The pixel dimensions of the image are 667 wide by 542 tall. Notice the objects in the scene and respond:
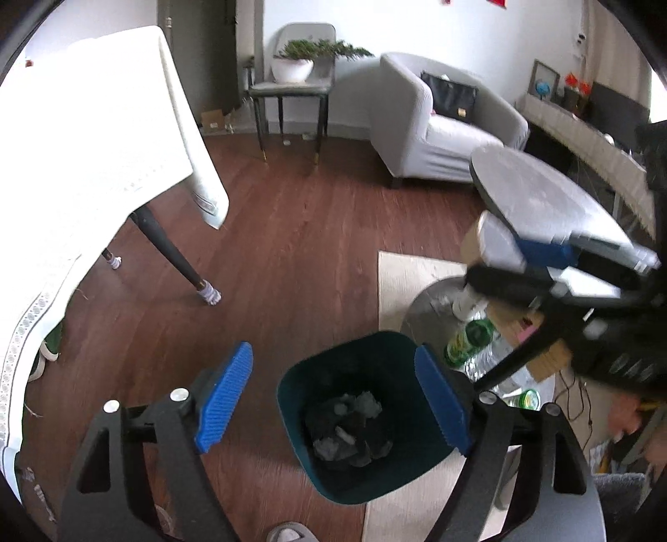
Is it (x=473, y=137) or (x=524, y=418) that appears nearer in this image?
(x=524, y=418)

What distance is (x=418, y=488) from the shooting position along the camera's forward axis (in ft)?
1.360

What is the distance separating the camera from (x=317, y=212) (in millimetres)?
1009

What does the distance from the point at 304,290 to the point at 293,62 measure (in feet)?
3.659

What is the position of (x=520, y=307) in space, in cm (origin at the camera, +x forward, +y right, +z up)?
(9.2, 8.5, -1.4)

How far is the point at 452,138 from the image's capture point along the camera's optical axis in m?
0.886

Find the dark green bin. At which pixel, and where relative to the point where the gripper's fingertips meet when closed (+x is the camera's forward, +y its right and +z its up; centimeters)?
(429, 450), offset (18.8, 15.7, -24.3)

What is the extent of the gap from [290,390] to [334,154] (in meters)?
1.336

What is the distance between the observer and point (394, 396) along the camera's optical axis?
47.7 centimetres

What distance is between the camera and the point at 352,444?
0.470 meters

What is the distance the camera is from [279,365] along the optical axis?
0.617 meters

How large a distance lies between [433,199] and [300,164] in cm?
71.1

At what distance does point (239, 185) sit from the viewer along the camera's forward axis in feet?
3.702

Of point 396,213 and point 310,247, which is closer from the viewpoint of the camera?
point 310,247

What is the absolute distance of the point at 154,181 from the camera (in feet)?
1.003

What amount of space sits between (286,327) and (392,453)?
0.424 m

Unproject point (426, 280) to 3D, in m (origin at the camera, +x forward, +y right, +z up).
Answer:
(0.817, 0.316, -0.014)

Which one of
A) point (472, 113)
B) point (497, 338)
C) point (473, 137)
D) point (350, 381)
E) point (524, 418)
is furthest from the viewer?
point (472, 113)
